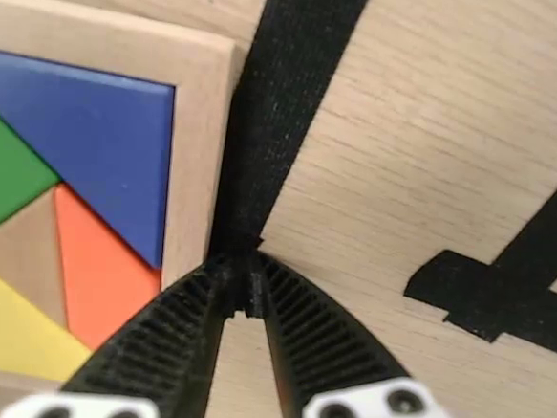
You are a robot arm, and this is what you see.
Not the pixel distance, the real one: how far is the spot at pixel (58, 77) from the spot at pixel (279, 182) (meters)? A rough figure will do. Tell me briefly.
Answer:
The spot at pixel (58, 77) and the spot at pixel (279, 182) are 0.05 m apart.
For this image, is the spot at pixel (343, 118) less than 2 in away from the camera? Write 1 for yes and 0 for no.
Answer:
0
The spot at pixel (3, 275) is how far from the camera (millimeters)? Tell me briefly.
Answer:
Seen from the camera, the spot at pixel (3, 275) lies at a depth of 116 mm.
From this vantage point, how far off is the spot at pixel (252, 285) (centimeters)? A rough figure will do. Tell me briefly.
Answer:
Along the camera's viewing axis, the spot at pixel (252, 285) is 11 cm out.
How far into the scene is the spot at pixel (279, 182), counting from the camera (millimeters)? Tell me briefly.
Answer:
The spot at pixel (279, 182) is at a depth of 107 mm.
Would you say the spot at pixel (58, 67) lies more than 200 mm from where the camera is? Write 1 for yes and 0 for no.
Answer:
0
